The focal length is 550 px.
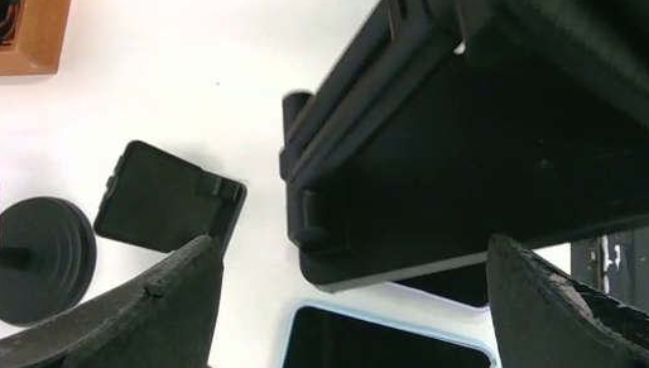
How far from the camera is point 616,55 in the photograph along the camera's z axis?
10.1 centimetres

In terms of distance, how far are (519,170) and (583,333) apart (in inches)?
3.13

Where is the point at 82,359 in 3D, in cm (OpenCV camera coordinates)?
(-3.3, 2.4, 7.6)

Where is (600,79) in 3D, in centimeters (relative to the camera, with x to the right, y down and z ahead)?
(5.4, -2.0, 10.3)

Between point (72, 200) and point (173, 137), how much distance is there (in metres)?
0.109

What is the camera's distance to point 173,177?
398 millimetres

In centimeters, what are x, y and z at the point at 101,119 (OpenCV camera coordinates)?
(-20.2, -5.9, 50.8)

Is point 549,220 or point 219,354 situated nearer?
point 549,220

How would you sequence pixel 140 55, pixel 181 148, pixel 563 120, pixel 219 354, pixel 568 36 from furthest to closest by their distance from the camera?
pixel 140 55 → pixel 181 148 → pixel 219 354 → pixel 563 120 → pixel 568 36

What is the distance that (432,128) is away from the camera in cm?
16.9

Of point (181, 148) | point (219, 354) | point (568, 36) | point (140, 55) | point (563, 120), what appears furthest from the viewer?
point (140, 55)

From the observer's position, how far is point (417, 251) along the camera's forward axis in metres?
0.173

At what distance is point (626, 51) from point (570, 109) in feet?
0.143

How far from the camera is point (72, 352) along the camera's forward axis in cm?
7.7

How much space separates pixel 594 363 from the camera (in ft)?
0.258

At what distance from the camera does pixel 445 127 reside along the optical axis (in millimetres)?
167

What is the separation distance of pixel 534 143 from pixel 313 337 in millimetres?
284

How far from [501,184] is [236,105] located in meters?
0.344

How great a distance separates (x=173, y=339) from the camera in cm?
11.1

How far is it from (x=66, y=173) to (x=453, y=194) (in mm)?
436

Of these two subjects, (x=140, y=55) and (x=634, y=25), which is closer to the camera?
(x=634, y=25)

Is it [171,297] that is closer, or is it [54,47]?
[171,297]

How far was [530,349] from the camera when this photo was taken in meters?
0.108
